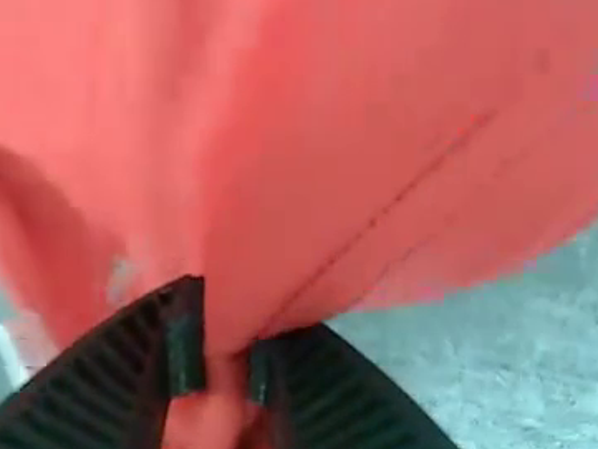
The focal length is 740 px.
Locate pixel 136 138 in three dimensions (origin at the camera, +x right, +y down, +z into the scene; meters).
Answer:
(-0.035, -0.019, 0.160)

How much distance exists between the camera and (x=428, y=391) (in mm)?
209

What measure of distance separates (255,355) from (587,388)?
11.9 cm

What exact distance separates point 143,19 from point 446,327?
108 millimetres

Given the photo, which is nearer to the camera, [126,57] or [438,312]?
[126,57]

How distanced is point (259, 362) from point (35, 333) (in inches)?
4.53

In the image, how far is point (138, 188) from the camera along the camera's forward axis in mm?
167

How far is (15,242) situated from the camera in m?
0.181

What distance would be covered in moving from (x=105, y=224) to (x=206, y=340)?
0.064 meters

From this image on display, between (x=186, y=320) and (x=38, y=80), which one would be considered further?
(x=38, y=80)

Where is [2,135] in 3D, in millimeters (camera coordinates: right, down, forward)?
(-68, -21, 170)

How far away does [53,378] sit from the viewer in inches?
3.98

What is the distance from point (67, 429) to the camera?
9.3 centimetres

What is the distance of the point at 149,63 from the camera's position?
0.148m

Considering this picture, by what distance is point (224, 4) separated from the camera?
0.140 m

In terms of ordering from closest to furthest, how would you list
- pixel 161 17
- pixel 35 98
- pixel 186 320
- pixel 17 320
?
1. pixel 186 320
2. pixel 161 17
3. pixel 35 98
4. pixel 17 320

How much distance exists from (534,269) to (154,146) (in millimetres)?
93

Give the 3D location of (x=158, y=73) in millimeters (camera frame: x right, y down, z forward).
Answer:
(-29, -31, 149)

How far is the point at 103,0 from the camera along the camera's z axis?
14.5cm

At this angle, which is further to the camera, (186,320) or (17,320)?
(17,320)

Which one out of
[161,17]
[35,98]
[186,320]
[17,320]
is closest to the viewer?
[186,320]

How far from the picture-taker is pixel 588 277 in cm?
17.9
